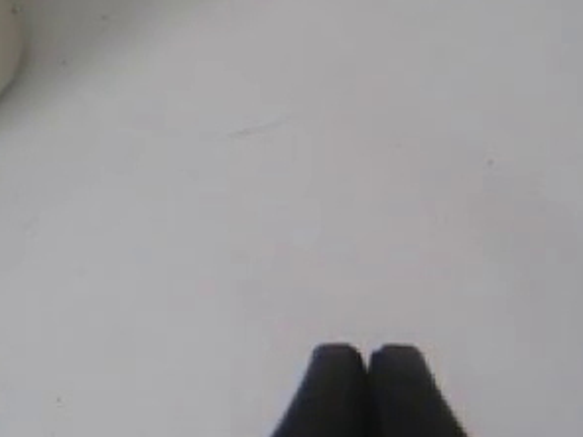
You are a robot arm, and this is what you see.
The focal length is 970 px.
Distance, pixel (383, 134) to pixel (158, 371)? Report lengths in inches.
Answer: 6 in.
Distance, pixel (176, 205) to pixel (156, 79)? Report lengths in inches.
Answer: 3 in.
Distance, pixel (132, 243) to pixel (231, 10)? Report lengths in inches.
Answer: 6 in.
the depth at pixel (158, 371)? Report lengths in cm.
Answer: 40 cm.
